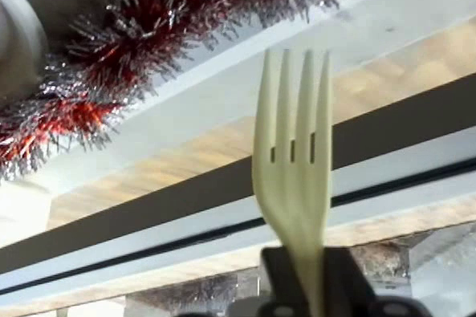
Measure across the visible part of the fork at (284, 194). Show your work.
Actual size ≈ 2.1 cm
Opposite edges: (255, 194), (329, 196)
Apparent size = sqrt((329 - 255)^2 + (196 - 194)^2) = 74 px
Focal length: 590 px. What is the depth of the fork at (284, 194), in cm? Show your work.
Depth = focal length * actual size / apparent size = 590 * 2.1 / 74 = 16.7 cm
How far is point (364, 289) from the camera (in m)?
0.14
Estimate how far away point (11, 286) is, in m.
0.88
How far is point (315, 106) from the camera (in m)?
0.18
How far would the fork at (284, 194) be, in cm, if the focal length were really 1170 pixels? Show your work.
Depth = focal length * actual size / apparent size = 1170 * 2.1 / 74 = 33.2 cm
